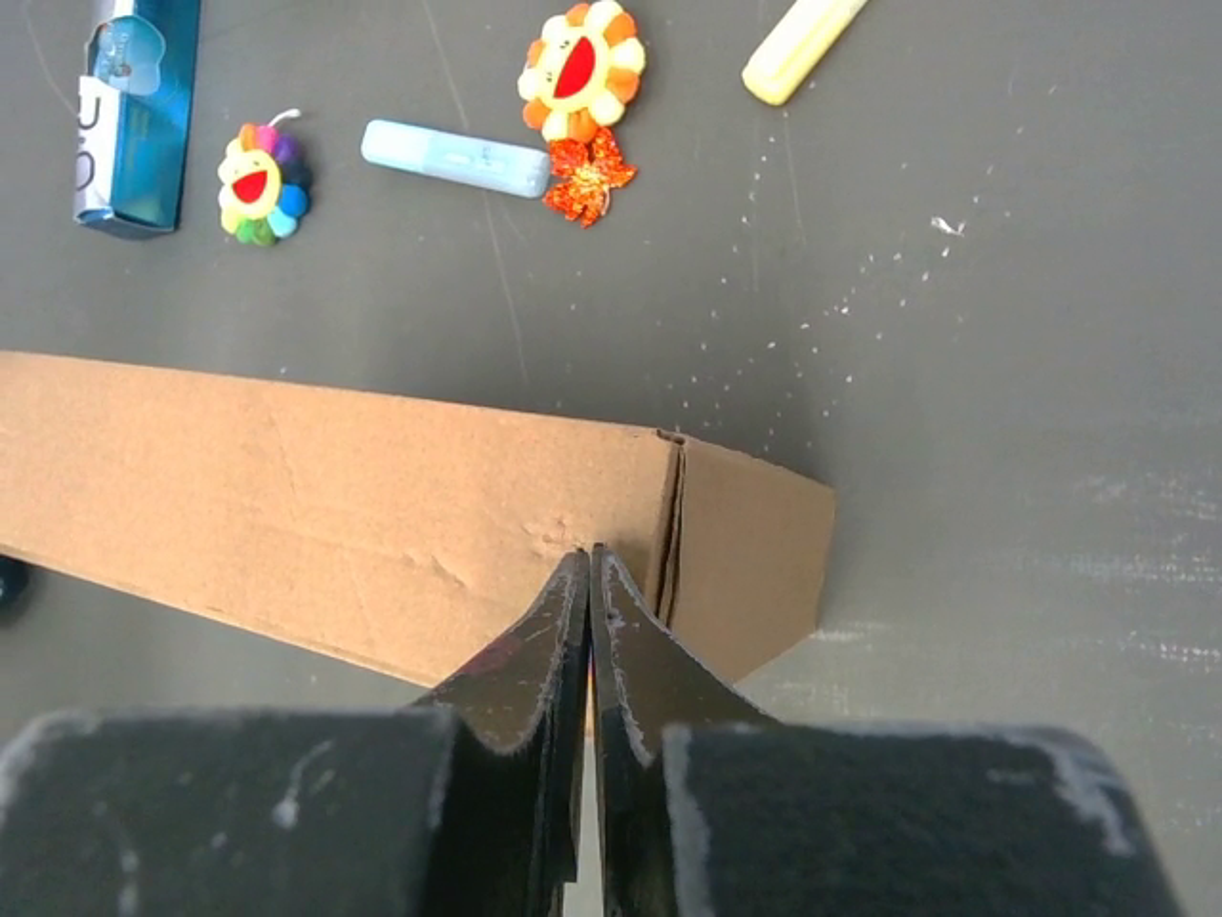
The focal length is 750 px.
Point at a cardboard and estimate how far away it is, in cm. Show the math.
Location: (379, 533)
Edges: (386, 670), (421, 401)
Apparent span = √((421 - 386)² + (670 - 401)²) = 271 px
Real span ≈ 6.1 cm
Depth = focal length · real span / apparent span = 750 · 6.1 / 271 = 16.9 cm
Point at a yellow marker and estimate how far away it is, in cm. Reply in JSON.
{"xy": [799, 39], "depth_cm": 31.4}
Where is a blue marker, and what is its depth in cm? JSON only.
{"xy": [485, 163], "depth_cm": 37.8}
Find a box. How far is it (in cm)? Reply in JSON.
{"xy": [138, 81], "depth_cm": 48.5}
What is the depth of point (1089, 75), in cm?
27.7
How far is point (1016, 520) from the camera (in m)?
0.280
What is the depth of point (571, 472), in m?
0.155
